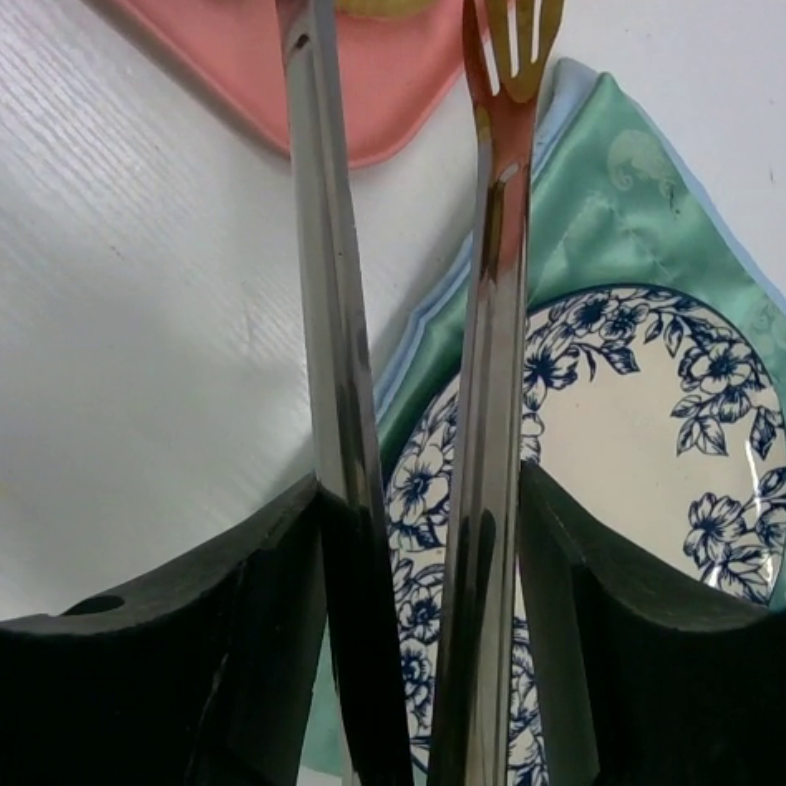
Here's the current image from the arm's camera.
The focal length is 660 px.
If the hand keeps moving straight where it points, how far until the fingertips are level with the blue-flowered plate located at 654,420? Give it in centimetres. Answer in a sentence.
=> Along the gripper's pointing direction, the blue-flowered plate located at 654,420 lies ahead of the fingertips by 9.0 cm.
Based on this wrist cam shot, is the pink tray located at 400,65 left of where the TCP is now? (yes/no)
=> Yes
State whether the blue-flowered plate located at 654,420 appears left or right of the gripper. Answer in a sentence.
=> Relative to the gripper, the blue-flowered plate located at 654,420 is on the right.
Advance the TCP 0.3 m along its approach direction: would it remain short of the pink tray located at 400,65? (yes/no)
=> No
